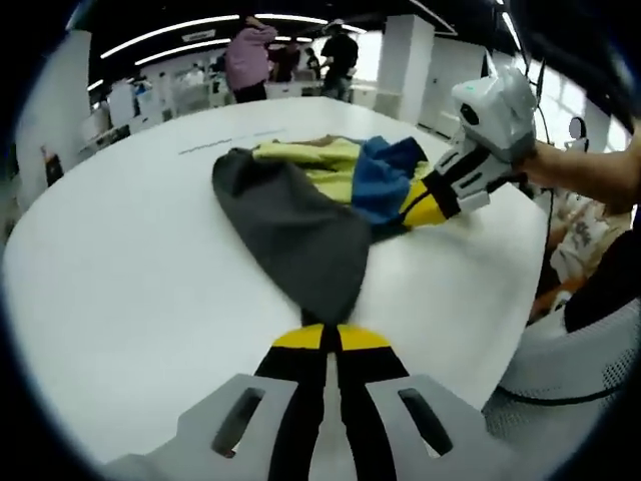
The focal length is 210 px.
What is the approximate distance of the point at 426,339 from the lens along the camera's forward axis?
138 mm

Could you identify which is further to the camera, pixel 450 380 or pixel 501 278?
pixel 501 278

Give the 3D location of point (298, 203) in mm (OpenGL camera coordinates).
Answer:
(-31, 34, -215)

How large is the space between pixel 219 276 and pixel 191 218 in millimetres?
99

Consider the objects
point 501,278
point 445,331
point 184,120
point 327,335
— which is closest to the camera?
point 327,335

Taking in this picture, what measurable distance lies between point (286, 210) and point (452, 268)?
0.18 m

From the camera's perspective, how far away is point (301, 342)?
91mm

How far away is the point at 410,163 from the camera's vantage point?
0.30 m

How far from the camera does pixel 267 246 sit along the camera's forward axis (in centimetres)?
17.9

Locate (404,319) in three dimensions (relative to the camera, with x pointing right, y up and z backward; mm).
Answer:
(59, -64, -151)

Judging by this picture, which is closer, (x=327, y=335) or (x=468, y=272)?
(x=327, y=335)

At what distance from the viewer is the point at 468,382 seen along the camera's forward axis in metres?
0.11

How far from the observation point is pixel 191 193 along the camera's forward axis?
0.814ft

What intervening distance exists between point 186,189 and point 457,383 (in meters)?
0.38

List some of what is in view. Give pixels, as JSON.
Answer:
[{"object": "round white table", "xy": [130, 251]}]

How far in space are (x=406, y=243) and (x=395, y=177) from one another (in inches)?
3.76

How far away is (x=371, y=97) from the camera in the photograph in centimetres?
267.1

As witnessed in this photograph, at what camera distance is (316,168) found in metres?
0.28
